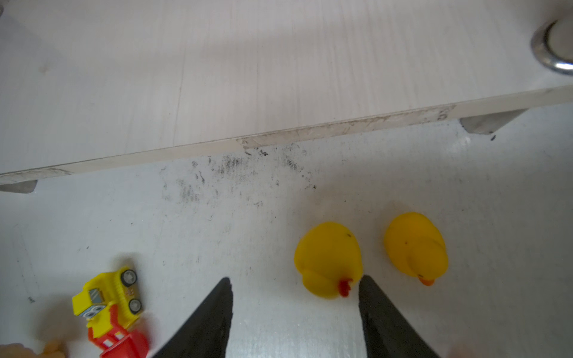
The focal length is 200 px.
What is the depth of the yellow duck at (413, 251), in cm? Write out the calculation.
Real size ≈ 3.5 cm
Edge pixels: (396, 267), (437, 229)
Apparent size = √((437 − 396)² + (267 − 229)²) = 56 px
Distance from the camera = focal length × real size ÷ apparent size = 200 × 3.5 ÷ 56 = 12.5 cm
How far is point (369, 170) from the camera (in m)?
0.171
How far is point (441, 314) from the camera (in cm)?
13.3
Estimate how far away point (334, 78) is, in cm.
12.8
